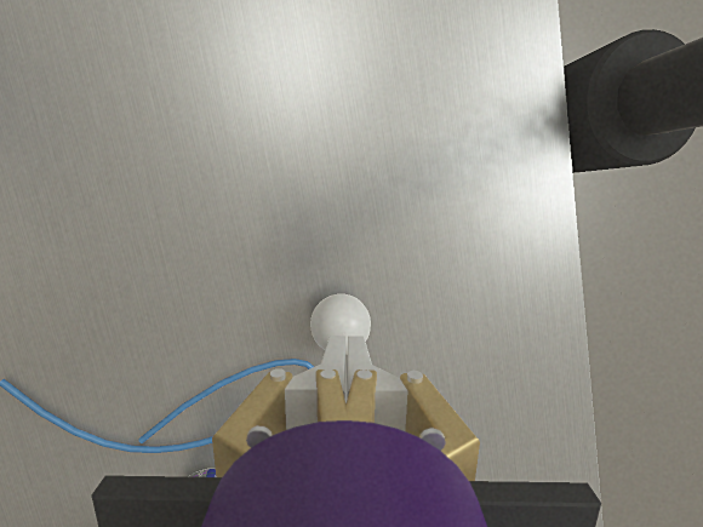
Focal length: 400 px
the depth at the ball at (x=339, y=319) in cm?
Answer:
24.5 centimeters, roughly.
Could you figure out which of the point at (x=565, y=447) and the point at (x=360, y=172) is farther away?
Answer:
Looks like the point at (x=565, y=447).
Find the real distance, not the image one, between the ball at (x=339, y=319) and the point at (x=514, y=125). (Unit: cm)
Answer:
~18.4 centimeters
